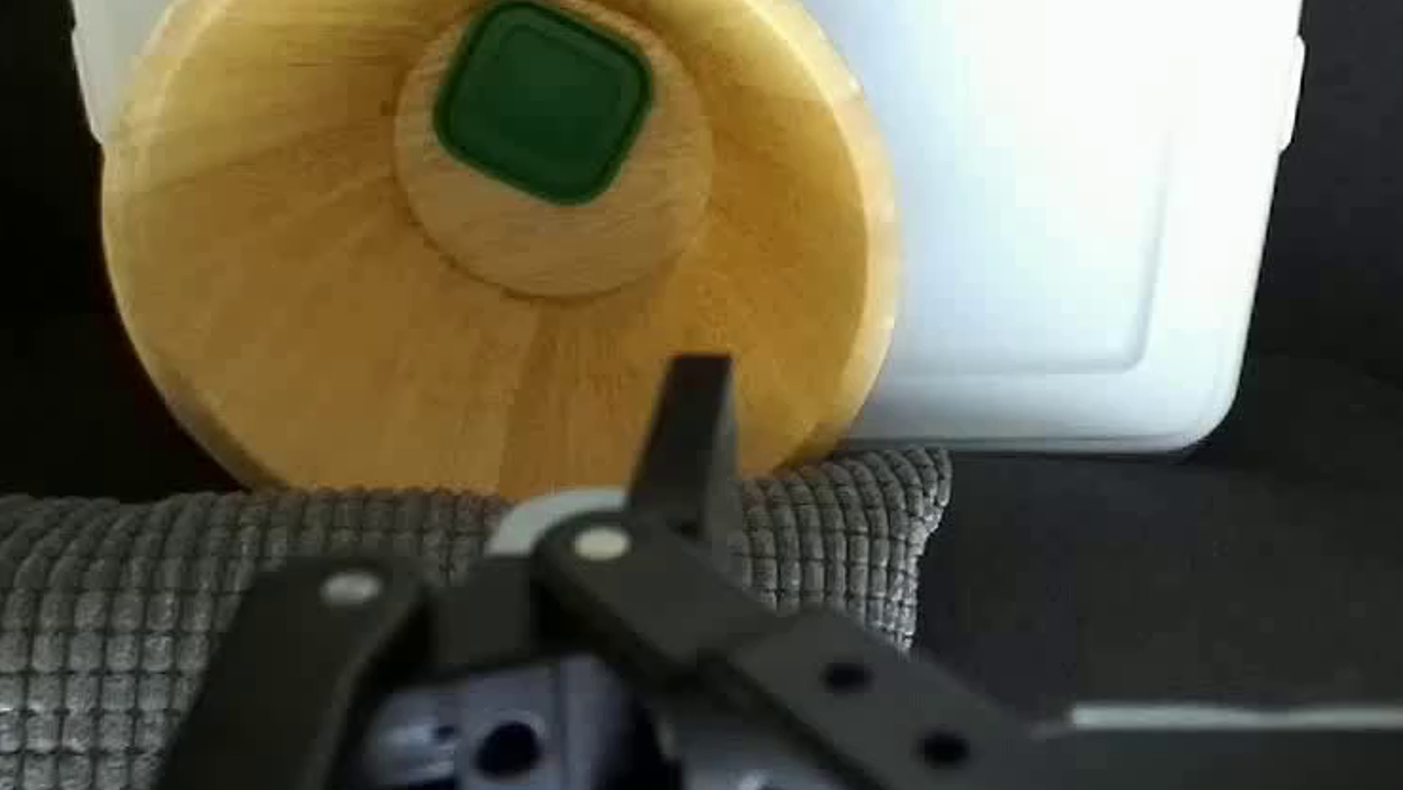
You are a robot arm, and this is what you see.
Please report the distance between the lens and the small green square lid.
The camera is 666 millimeters from the small green square lid.
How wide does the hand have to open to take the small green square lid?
The small green square lid: about 90 millimeters.
